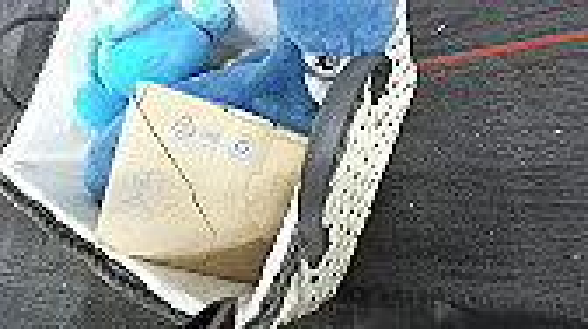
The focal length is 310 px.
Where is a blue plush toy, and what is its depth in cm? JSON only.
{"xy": [330, 29], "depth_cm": 17.5}
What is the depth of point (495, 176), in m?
0.295
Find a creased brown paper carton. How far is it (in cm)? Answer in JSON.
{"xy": [204, 176], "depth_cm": 23.1}
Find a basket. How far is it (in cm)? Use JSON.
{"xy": [355, 155], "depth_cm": 22.4}
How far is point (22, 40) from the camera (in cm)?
75.9
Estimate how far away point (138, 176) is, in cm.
22.1
